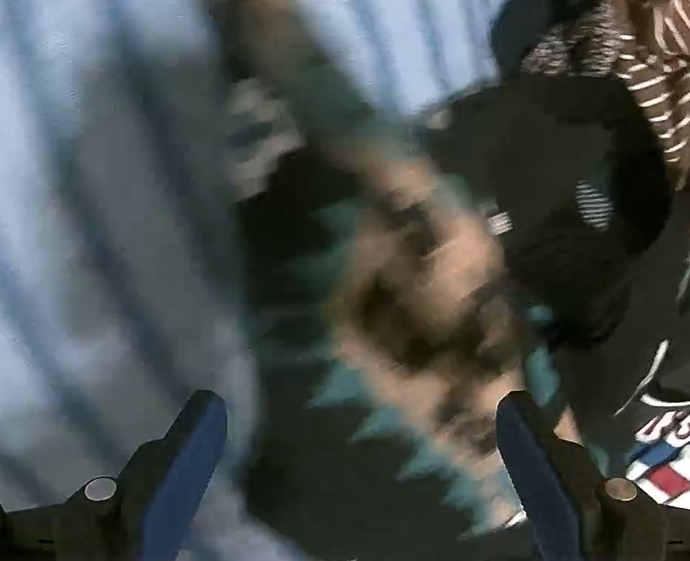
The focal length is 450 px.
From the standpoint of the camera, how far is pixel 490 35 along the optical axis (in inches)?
9.61

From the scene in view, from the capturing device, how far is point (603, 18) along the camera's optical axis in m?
0.203

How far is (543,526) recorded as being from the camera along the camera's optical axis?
8.2 cm

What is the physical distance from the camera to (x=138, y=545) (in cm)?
6.4

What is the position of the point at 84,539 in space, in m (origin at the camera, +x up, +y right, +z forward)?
(-0.044, -0.045, 0.059)

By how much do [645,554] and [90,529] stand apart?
0.094m

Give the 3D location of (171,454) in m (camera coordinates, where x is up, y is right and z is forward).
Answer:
(-0.037, -0.038, 0.088)

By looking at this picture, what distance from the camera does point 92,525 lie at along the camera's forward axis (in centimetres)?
6.3

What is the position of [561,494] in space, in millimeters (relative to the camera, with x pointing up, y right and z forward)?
(-43, 43, 76)

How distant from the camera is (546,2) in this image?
0.222 m

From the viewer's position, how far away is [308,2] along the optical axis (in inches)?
7.26

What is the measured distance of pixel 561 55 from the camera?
0.228 metres

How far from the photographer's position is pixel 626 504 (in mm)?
66
